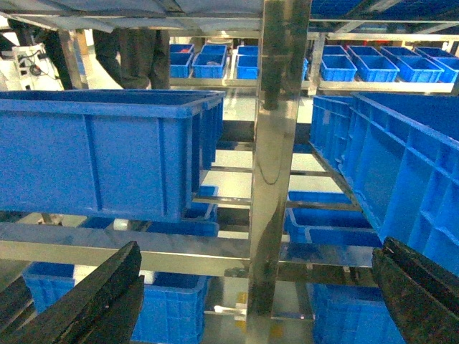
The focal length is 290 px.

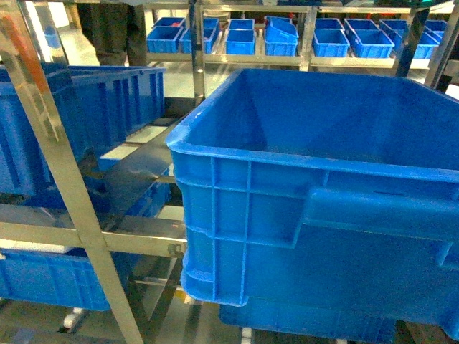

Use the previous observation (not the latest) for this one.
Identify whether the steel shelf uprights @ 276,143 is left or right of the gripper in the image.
right

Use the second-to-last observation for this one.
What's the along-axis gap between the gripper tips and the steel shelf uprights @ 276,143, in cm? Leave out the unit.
20.5

